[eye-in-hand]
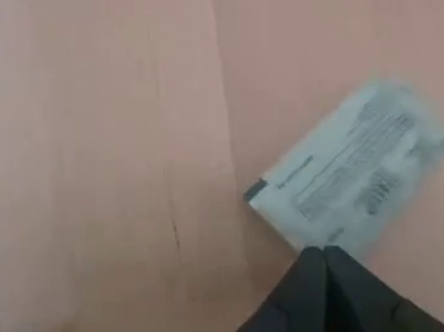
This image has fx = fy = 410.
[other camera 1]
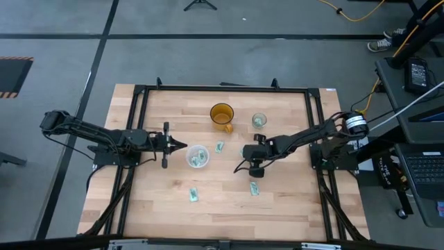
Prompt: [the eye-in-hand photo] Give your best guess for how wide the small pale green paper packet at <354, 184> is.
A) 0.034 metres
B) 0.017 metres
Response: A

